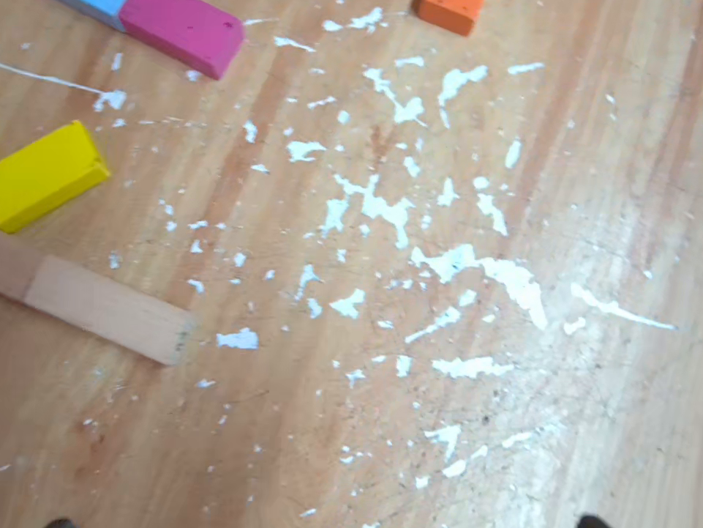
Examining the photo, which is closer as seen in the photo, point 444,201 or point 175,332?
point 175,332

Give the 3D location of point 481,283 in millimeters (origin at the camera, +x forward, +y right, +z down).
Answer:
(247, 64, 9)

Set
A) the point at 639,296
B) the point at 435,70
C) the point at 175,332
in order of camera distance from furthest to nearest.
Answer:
the point at 435,70 → the point at 639,296 → the point at 175,332

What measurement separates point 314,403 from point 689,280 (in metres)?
0.192

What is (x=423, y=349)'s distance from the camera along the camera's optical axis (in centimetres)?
23.9

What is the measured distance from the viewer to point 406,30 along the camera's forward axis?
27.4cm

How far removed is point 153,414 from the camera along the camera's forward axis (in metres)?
0.228

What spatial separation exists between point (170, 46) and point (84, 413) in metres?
0.179

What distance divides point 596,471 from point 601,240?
103 mm

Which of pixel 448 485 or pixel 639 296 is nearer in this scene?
pixel 448 485

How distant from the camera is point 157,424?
0.746 ft

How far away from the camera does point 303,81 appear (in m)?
0.265

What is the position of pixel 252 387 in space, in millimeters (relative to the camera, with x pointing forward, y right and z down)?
(232, -47, 55)

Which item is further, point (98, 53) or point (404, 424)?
point (98, 53)

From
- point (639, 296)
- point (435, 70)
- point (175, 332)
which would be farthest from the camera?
point (435, 70)

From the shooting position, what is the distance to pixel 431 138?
261mm

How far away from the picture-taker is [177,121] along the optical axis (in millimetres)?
258

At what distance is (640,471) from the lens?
23.3cm

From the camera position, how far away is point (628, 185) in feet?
0.855

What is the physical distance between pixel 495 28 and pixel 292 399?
0.215 m

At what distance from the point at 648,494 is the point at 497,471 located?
6.8cm

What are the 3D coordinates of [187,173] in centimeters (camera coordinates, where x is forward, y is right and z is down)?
(25.2, -8.6, -4.4)

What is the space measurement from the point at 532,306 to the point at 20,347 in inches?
9.85
